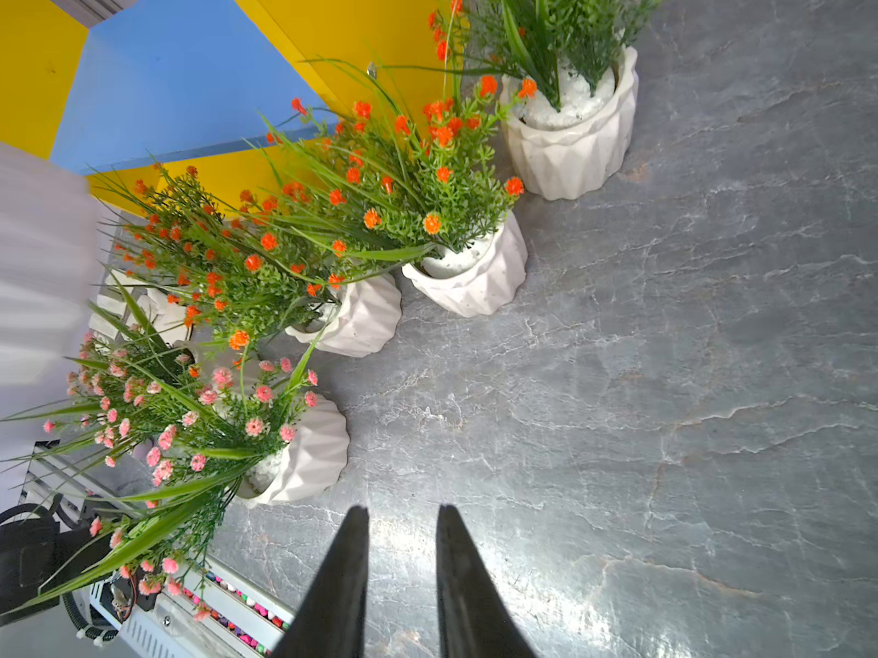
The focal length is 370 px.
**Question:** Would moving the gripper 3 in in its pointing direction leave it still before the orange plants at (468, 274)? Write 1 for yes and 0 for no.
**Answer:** 1

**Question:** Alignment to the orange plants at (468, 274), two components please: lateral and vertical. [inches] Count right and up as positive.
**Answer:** 1.8, 0.1

